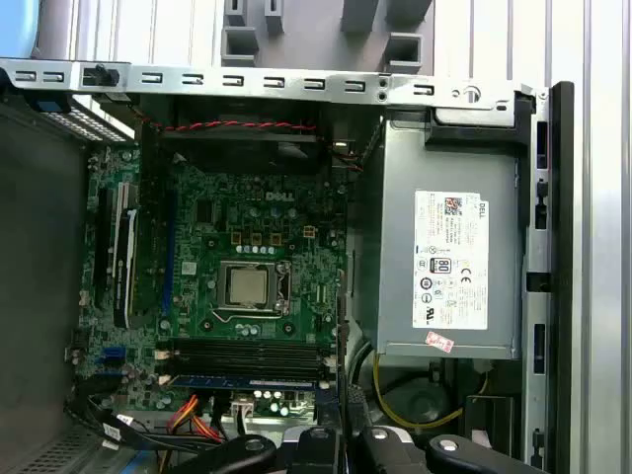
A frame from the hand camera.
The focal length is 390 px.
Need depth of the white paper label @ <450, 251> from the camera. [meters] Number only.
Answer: 0.222
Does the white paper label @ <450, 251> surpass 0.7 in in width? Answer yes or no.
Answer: Yes.
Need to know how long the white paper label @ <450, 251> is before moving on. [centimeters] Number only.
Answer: 7.7
